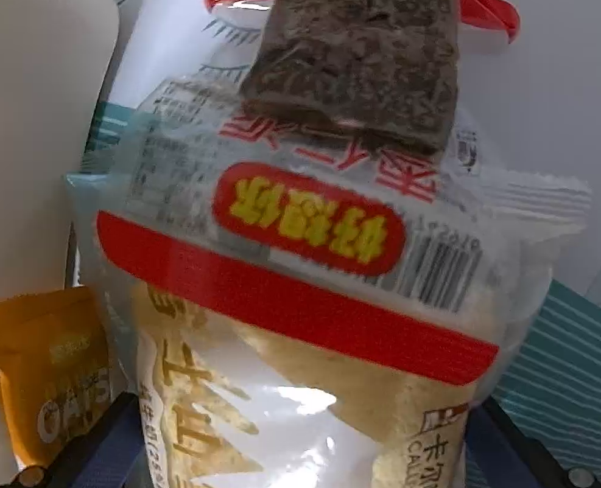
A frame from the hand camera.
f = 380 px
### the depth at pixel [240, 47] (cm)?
About 9.6 centimetres.

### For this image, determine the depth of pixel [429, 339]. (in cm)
About 6.7 centimetres.

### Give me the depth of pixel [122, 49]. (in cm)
About 10.2 centimetres.

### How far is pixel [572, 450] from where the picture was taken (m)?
About 0.107 metres.

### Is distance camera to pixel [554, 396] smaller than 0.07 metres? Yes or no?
No.

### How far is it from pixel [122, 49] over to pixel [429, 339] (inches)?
About 4.9 inches.

